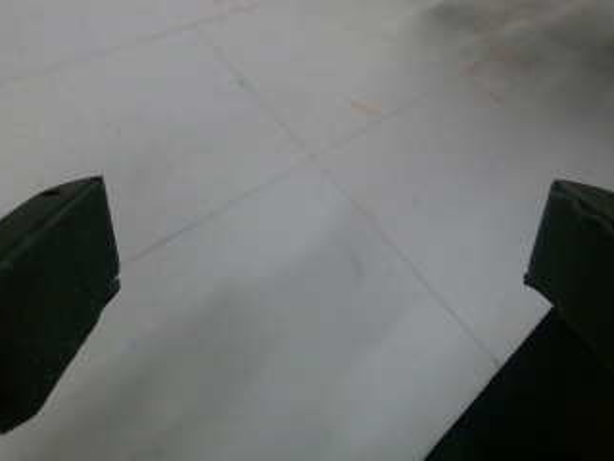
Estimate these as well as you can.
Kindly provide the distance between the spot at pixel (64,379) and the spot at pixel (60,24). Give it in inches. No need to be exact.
My estimate is 6 inches.
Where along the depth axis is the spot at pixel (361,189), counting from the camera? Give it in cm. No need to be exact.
Estimated at 18 centimeters.
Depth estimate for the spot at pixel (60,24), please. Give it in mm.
The depth is 179 millimeters.
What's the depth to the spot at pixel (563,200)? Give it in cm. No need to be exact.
It's roughly 8 centimeters from the lens.
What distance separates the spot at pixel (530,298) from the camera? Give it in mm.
About 169 millimeters.
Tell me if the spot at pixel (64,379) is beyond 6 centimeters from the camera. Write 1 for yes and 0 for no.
1
